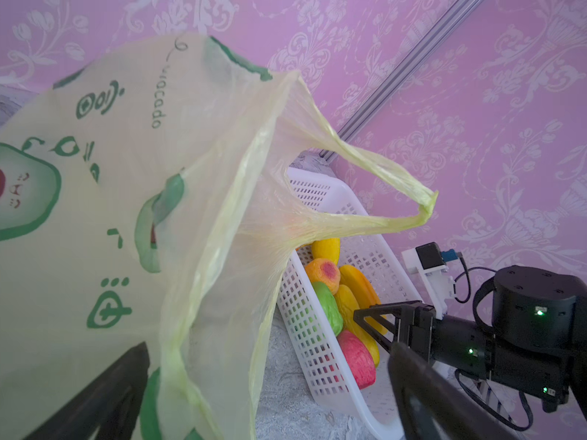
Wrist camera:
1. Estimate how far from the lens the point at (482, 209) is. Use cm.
65.7 cm
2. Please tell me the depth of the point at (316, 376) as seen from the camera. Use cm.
31.7 cm
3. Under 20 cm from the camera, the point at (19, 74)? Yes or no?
no
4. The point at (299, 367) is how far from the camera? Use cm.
35.1 cm
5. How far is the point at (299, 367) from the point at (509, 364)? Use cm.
23.1 cm
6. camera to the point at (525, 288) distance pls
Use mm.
272 mm
